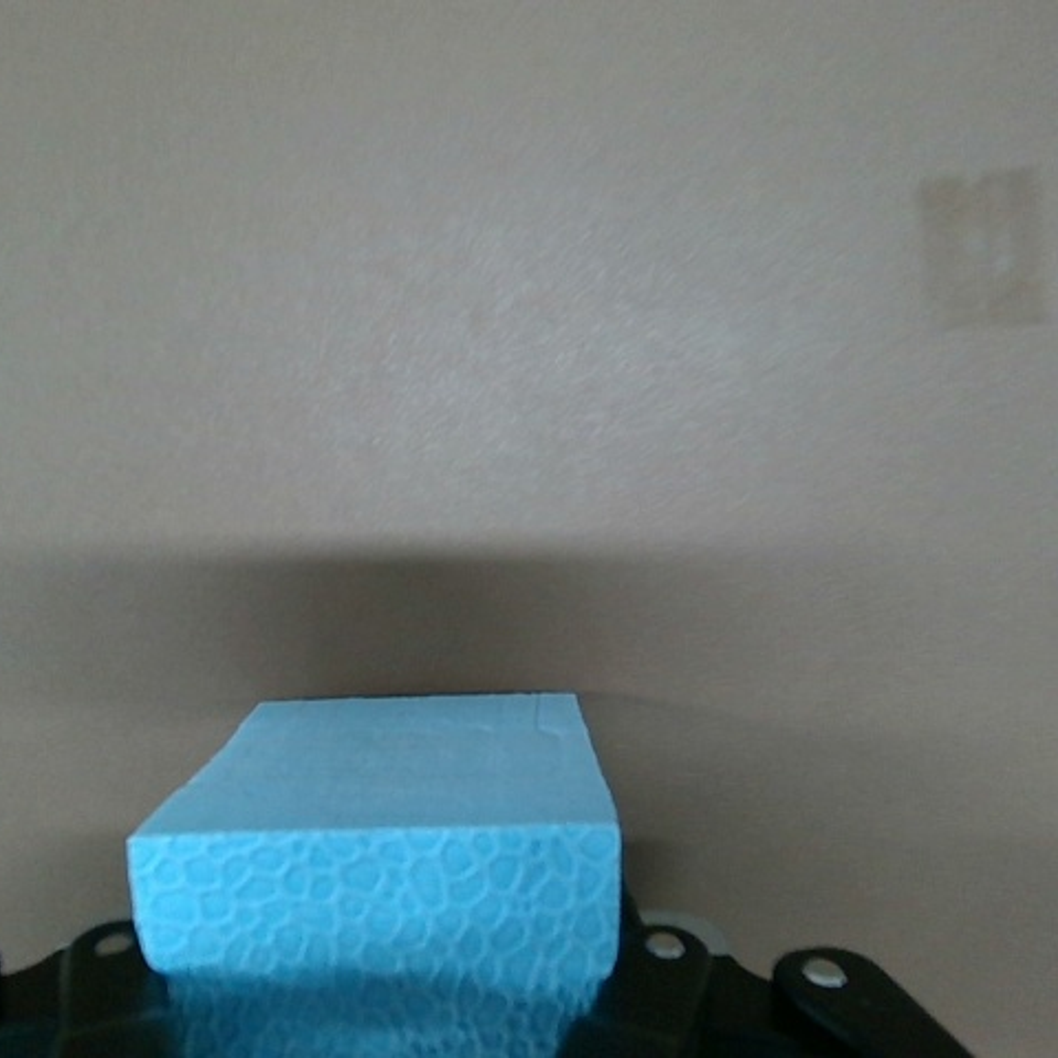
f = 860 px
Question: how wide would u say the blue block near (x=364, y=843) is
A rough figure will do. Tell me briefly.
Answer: The blue block near (x=364, y=843) has a width of 60 mm.

